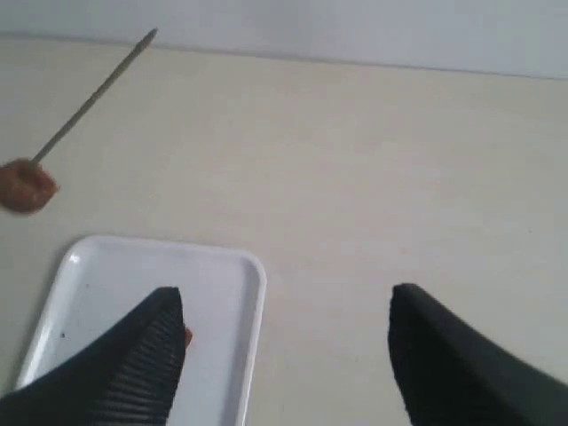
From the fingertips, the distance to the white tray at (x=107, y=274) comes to 334 millimetres.
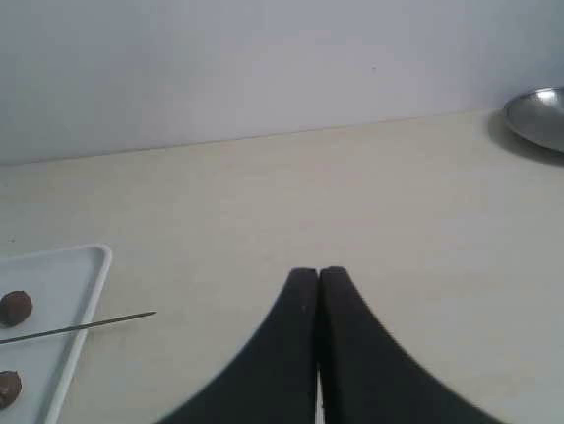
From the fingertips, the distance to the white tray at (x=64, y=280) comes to 411 millimetres.
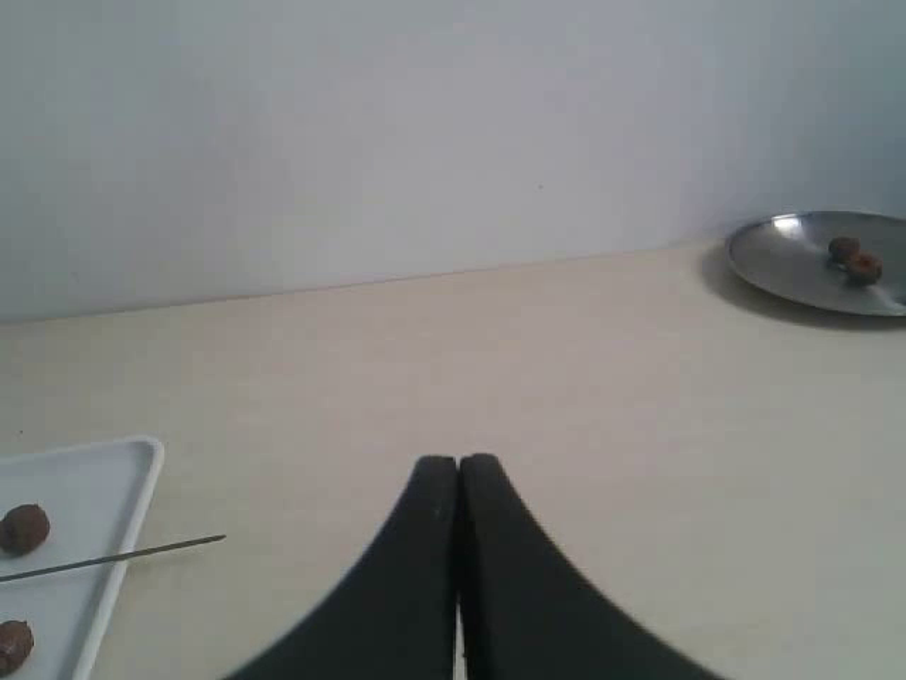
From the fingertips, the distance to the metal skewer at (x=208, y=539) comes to 333 millimetres.
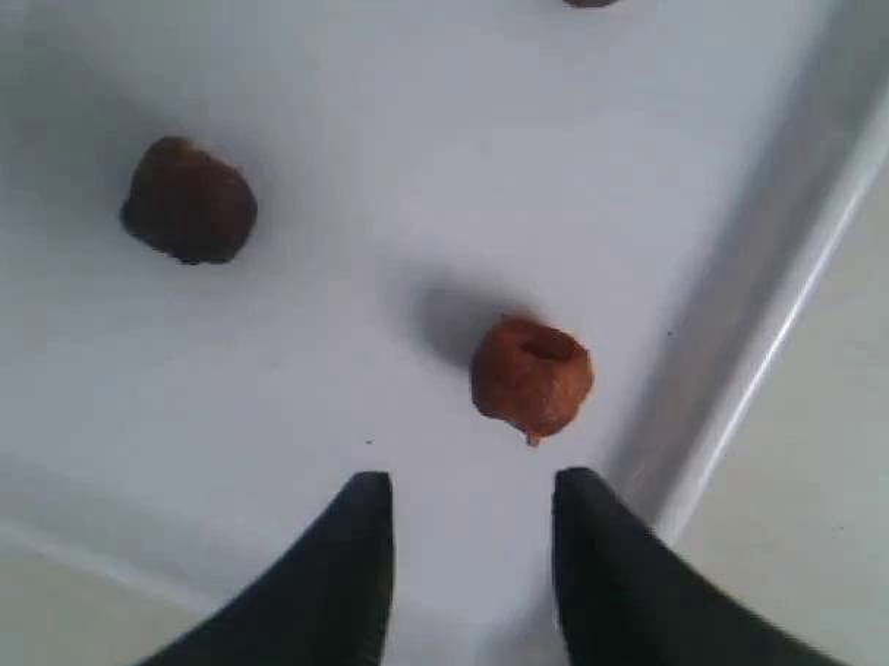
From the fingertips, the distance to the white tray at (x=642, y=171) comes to 83 millimetres.
